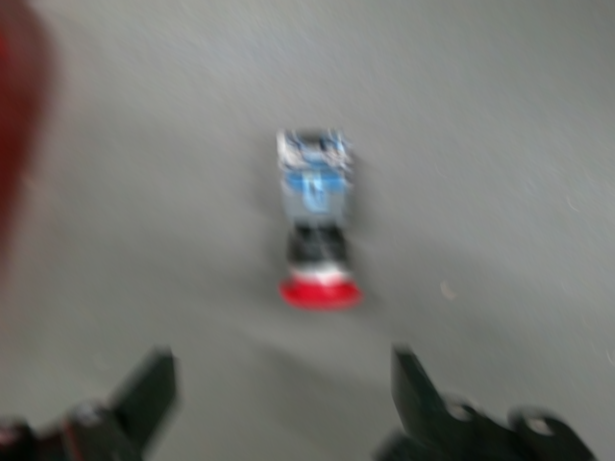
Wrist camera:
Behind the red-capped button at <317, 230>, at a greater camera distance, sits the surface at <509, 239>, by 27 mm.
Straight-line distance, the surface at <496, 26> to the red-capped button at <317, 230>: 132 mm.
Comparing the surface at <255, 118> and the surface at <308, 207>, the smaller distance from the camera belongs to the surface at <308, 207>.
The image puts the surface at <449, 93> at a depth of 186 mm.
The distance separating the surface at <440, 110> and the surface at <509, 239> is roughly 77 mm.
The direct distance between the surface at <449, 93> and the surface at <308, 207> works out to 94 mm.
